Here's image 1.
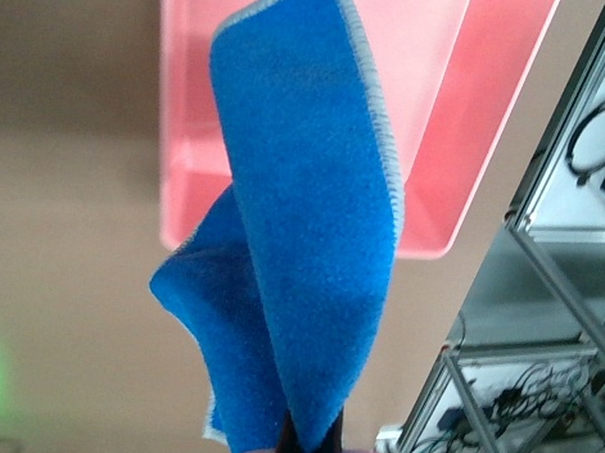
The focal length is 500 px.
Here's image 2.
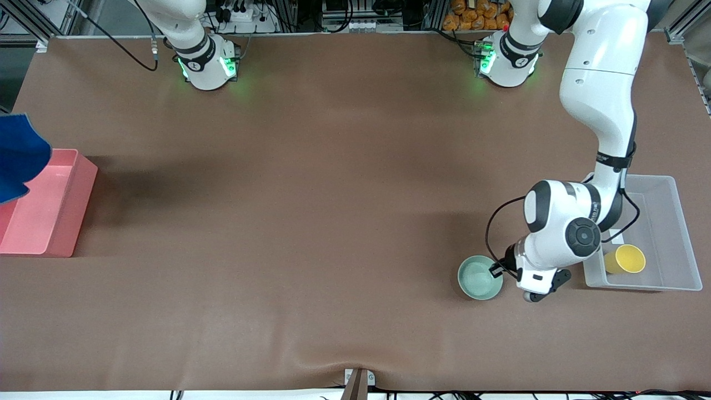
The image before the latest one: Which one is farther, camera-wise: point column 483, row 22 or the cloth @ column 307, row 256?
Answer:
point column 483, row 22
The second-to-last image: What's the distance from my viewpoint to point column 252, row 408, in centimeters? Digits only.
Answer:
17.0
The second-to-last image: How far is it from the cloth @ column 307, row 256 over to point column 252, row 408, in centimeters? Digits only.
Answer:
6.3
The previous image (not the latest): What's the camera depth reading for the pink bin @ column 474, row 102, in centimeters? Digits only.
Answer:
39.5
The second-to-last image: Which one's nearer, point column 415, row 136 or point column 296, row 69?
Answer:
point column 296, row 69
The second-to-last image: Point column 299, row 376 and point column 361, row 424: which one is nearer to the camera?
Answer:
point column 299, row 376
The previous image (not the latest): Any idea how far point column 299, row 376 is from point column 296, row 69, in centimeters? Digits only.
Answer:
9.4
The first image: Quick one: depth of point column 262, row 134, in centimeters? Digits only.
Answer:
15.6
